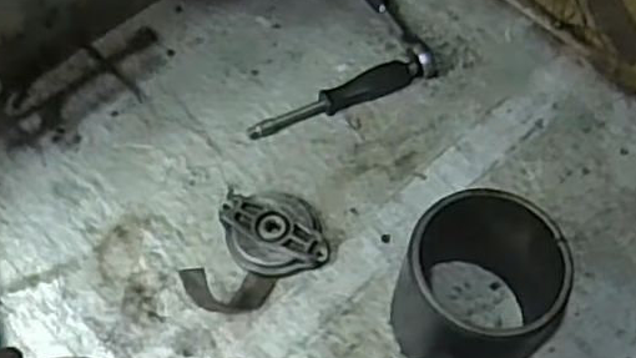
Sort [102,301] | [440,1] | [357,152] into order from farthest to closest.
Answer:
[440,1] → [357,152] → [102,301]

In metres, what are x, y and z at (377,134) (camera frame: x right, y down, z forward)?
(0.052, -0.039, 0.718)

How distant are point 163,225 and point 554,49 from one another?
1.303 feet

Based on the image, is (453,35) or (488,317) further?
(453,35)

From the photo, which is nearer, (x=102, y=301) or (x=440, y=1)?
(x=102, y=301)

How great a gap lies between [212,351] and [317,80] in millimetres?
265

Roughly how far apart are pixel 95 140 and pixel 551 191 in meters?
0.39

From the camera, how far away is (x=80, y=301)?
635 mm

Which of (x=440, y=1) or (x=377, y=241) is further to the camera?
(x=440, y=1)

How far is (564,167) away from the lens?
2.319ft

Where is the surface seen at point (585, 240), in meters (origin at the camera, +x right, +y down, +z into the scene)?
(0.221, 0.051, 0.674)

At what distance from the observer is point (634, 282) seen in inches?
25.86

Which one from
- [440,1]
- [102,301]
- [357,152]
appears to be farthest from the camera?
[440,1]

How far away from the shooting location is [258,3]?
0.79 meters

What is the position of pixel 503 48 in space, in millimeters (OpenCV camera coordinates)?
(174, -123, 769)

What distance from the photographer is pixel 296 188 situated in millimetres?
688

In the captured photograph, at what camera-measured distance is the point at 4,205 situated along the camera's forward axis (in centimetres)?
67.4

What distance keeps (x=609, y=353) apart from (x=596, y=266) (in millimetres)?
72

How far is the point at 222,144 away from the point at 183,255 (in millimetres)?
107

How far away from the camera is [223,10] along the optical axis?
0.78 meters

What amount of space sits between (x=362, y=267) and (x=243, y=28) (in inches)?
10.40

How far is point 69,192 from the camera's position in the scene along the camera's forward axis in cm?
68.1

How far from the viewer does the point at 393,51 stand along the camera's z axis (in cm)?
75.8
